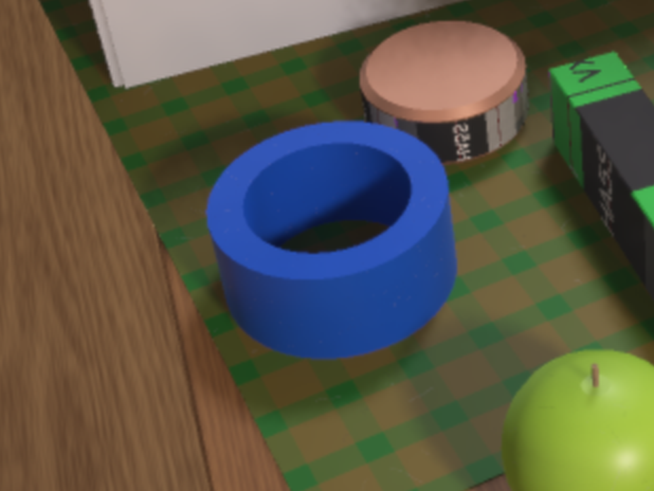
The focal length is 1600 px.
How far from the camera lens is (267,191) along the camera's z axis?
2.456 ft

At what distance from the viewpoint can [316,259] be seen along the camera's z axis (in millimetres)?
689

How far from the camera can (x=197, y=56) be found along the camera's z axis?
34.89 inches

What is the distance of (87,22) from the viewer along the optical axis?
3.092 feet

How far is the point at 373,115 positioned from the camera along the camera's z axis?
0.80m

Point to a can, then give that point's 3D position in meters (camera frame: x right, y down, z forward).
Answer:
(447, 87), at (0.060, -0.078, 0.789)

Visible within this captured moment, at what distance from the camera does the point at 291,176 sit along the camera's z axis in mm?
754

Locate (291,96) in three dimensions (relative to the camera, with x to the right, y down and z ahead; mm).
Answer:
(-19, -80, 861)

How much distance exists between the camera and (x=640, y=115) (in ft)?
2.40

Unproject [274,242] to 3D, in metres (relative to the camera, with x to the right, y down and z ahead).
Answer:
(-0.025, -0.002, 0.766)

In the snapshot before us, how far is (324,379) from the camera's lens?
2.305 feet
